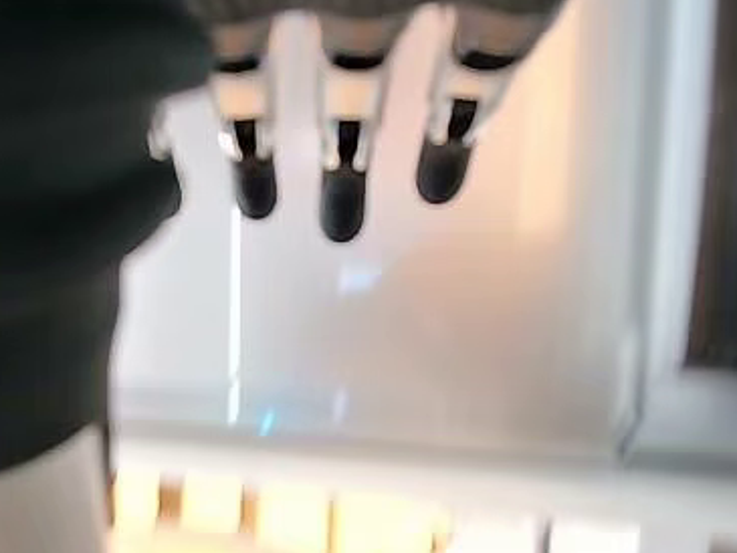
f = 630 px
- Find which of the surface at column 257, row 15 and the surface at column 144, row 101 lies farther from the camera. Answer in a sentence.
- Checking the surface at column 257, row 15 against the surface at column 144, row 101, the farther from the camera turns out to be the surface at column 257, row 15.
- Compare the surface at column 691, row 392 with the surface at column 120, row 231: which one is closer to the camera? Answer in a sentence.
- Of the surface at column 691, row 392 and the surface at column 120, row 231, the lower depth value goes to the surface at column 120, row 231.
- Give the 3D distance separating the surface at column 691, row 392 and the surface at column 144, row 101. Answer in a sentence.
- Measured point to point, the surface at column 691, row 392 and the surface at column 144, row 101 are 0.544 m apart.
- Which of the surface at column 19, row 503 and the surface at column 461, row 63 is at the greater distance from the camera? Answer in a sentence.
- Of the surface at column 19, row 503 and the surface at column 461, row 63, the one with the larger depth is the surface at column 461, row 63.
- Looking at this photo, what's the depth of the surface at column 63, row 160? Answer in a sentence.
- Measured from the camera, the surface at column 63, row 160 is 0.053 m away.
